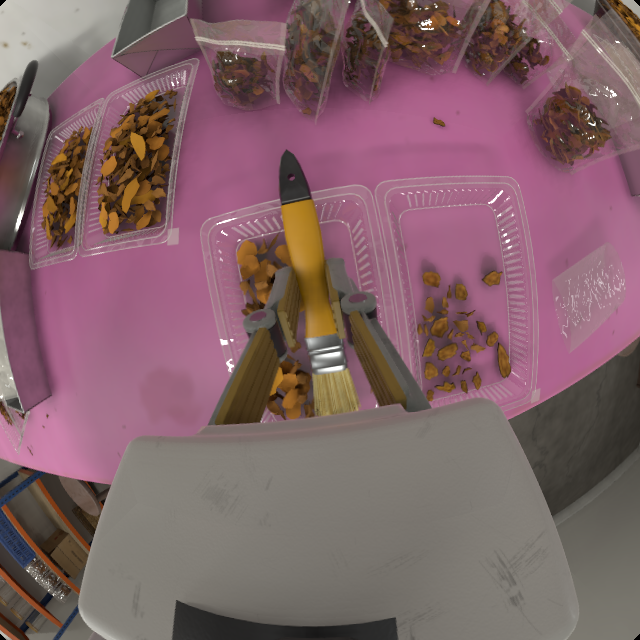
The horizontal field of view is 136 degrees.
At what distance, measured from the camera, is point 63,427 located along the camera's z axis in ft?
0.905

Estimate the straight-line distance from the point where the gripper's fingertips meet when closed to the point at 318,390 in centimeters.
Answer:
7.9

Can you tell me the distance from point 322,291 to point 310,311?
16 millimetres

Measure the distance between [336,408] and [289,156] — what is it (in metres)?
0.186

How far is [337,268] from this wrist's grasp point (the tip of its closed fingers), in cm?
2.2

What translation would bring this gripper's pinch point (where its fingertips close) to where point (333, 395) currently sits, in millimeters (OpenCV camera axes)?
(15, 77, 29)

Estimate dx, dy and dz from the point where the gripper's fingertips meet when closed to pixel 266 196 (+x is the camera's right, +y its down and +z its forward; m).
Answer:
(-0.041, -0.086, 0.040)

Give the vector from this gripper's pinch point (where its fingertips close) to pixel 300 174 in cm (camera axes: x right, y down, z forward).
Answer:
(-0.8, -7.5, -1.3)

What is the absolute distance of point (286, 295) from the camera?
0.145 m

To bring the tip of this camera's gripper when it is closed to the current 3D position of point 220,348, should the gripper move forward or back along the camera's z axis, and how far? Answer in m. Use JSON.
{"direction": "forward", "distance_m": 0.062}

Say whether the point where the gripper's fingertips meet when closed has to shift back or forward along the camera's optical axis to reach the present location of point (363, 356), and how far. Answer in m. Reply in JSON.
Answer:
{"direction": "back", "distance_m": 0.062}

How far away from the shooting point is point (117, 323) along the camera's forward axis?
0.780 ft

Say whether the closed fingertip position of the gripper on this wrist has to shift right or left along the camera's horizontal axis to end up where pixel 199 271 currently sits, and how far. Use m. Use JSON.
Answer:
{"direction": "left", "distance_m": 0.104}

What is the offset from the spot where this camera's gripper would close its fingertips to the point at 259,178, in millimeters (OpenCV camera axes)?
(-48, -103, 37)

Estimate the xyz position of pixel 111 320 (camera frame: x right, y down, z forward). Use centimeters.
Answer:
(-23.1, 0.1, 23.8)

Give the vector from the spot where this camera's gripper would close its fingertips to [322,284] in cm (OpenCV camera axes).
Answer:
(0.6, -0.4, 0.6)

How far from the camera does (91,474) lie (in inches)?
11.31

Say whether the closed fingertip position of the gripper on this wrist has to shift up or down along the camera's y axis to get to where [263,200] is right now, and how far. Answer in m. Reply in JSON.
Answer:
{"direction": "up", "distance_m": 0.083}

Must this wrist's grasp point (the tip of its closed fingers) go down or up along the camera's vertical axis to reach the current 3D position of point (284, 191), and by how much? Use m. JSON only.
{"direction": "up", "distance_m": 0.064}
